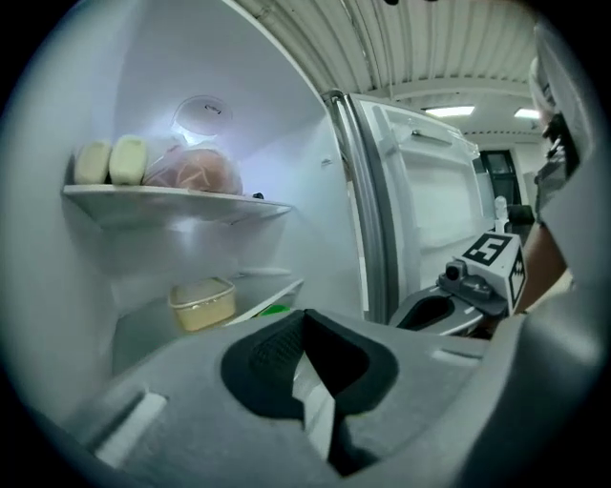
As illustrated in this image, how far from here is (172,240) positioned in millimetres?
315

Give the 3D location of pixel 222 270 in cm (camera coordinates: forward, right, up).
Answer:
(44.6, -28.2, -9.6)

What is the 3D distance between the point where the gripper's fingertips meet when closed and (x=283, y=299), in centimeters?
34.2

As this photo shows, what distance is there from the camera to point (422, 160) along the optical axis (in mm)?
272

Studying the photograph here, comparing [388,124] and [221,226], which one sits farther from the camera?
[221,226]

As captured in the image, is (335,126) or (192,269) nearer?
(335,126)

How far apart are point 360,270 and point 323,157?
0.28 meters

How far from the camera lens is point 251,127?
0.955ft

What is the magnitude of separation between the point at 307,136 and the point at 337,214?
218 millimetres

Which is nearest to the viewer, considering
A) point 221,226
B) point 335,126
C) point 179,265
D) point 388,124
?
point 388,124

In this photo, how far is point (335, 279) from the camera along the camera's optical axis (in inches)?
13.44

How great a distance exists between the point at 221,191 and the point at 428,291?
32.9 cm

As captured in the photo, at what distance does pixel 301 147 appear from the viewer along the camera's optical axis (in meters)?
0.33

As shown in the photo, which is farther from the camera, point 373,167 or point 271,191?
point 271,191

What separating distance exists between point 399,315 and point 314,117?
0.44 m

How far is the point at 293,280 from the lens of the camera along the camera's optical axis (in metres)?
0.38

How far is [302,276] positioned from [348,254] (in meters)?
0.14

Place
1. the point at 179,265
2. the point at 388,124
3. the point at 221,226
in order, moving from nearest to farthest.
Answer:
the point at 388,124
the point at 179,265
the point at 221,226

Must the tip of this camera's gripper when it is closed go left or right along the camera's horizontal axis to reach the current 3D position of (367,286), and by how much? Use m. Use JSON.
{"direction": "right", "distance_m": 0.132}

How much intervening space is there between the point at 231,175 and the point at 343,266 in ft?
0.95

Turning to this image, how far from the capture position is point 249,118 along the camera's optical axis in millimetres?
260

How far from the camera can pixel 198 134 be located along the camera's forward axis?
0.24 meters

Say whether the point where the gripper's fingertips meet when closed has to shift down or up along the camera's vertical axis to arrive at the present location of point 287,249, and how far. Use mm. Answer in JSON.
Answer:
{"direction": "up", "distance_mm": 34}

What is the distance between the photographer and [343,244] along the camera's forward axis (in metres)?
0.32

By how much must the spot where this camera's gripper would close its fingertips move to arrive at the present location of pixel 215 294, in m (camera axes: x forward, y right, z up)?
(0.094, -0.155, -0.031)

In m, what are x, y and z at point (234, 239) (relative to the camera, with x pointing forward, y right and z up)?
(0.487, -0.258, 0.009)

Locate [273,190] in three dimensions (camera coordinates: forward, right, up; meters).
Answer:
(0.387, -0.092, 0.147)
